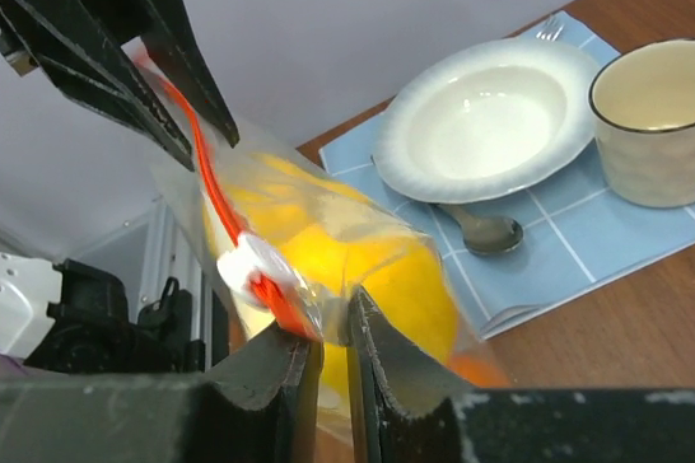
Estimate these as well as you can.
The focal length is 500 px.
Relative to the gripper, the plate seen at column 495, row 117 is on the right.
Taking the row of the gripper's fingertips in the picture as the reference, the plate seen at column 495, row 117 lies above it.
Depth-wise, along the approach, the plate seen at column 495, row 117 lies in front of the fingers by 12.2 inches.
